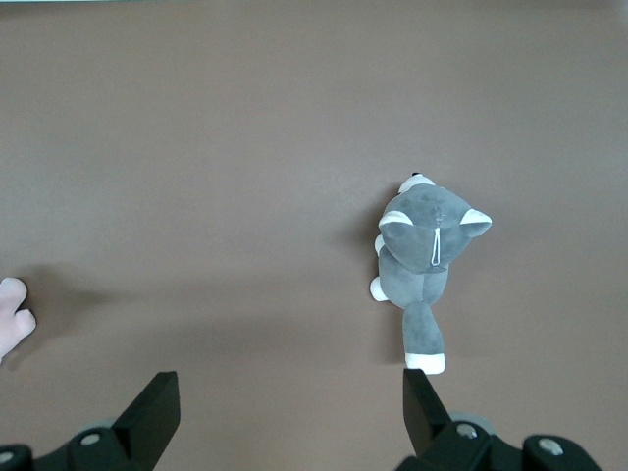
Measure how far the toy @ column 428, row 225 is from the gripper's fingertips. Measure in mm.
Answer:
Around 340 mm to the toy @ column 428, row 225.
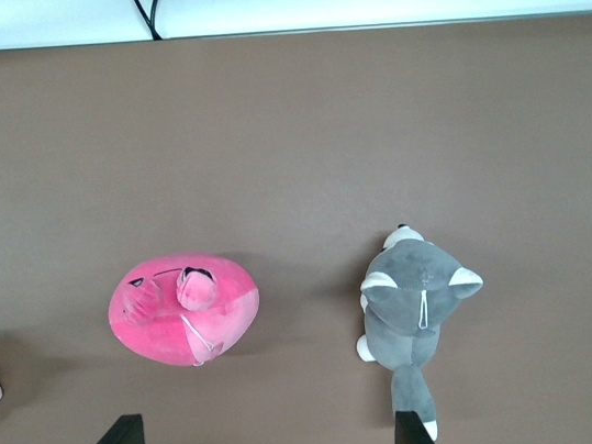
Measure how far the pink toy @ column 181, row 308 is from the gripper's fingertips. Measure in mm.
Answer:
Around 336 mm to the pink toy @ column 181, row 308.
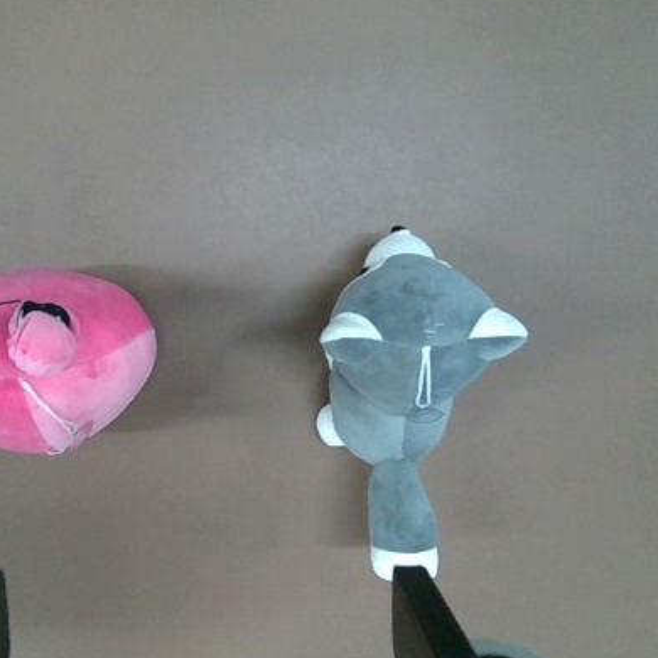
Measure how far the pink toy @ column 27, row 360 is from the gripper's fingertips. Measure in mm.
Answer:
Around 274 mm to the pink toy @ column 27, row 360.
